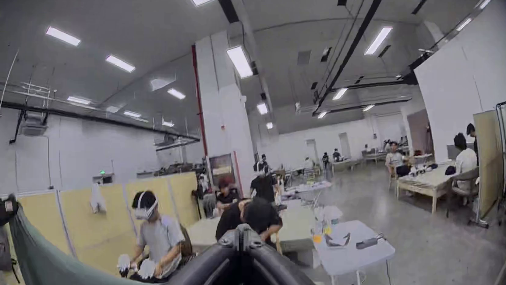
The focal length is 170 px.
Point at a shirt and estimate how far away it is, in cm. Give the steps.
Position in the image: (263, 185)
Edge pixels: (250, 186), (273, 188)
Size in the image = √((273 − 250)² + (188 − 186)²) = 23 px
True size ≈ 42.0 cm
Depth = focal length × true size / size in the image = 170 × 42.0 / 23 = 310.4 cm
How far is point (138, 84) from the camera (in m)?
5.788
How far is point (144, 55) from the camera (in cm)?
441.5
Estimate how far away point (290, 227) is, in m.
2.016
